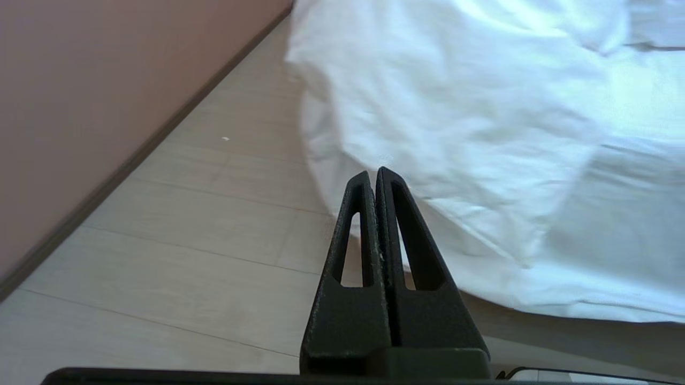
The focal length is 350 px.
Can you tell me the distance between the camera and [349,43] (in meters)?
0.347

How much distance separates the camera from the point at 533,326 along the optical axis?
2.485 ft

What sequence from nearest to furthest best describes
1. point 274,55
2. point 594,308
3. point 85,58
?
point 594,308 < point 85,58 < point 274,55

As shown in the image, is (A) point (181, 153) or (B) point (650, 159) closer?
(B) point (650, 159)

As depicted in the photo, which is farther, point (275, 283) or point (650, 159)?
point (275, 283)

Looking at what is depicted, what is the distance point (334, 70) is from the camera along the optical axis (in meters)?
0.359

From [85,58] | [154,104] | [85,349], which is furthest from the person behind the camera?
[154,104]

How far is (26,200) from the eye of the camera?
807 millimetres

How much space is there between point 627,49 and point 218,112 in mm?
1216

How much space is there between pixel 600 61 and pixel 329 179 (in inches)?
13.39

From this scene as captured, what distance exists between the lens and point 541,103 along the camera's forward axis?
0.319 m

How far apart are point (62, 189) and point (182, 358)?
0.551m

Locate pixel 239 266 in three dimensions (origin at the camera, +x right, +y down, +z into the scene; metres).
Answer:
(-0.257, 0.169, 0.868)

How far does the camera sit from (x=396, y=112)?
1.132 feet

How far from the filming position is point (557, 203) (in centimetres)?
35.4

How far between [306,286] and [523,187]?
0.595m

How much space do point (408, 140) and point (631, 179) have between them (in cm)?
25.2

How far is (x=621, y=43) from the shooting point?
409 millimetres

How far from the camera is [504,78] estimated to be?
1.019 ft

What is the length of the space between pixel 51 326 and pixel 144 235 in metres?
0.272

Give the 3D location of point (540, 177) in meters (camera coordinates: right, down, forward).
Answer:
(0.196, -0.020, 0.344)

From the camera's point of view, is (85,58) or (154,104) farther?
(154,104)

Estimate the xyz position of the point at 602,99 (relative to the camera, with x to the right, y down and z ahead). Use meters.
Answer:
(0.253, -0.096, 0.337)
